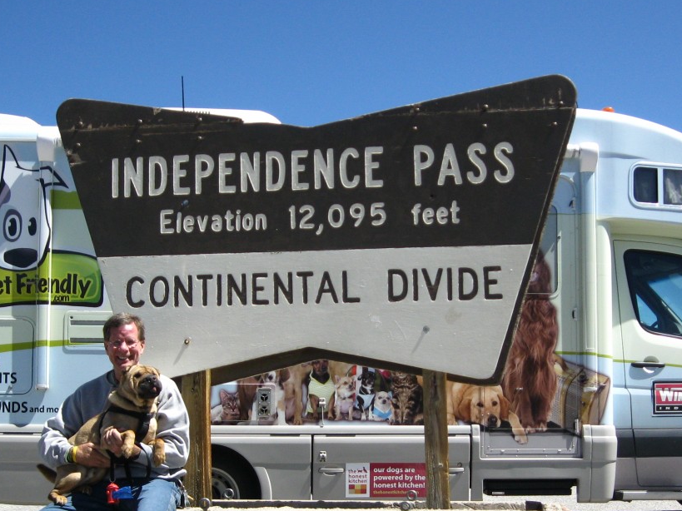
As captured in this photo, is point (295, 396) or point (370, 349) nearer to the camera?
point (370, 349)

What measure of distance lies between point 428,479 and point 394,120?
1934 mm

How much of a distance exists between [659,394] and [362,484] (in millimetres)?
2701

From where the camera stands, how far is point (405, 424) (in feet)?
25.3

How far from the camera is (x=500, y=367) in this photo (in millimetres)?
5055

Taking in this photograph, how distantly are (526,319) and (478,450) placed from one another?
3.76 ft

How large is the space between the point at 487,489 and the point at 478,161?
3.70 m

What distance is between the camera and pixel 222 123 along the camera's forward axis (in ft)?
18.0

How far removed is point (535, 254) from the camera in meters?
5.13

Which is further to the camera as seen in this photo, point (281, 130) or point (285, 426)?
point (285, 426)

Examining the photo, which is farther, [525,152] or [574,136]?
[574,136]

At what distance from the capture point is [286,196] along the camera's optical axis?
539cm

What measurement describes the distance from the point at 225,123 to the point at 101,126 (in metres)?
0.72

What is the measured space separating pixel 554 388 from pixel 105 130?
13.8 ft

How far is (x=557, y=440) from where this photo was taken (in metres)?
7.75

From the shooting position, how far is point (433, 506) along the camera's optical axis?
4.99m

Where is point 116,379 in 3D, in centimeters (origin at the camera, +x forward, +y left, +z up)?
(503, 116, -64)

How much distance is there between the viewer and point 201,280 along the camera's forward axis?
17.9 feet

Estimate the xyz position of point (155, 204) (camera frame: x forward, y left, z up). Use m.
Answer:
(5.53, 1.04, 0.29)

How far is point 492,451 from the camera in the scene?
25.4 feet

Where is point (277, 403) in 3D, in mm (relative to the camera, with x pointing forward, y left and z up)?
(7785, 506, -1188)
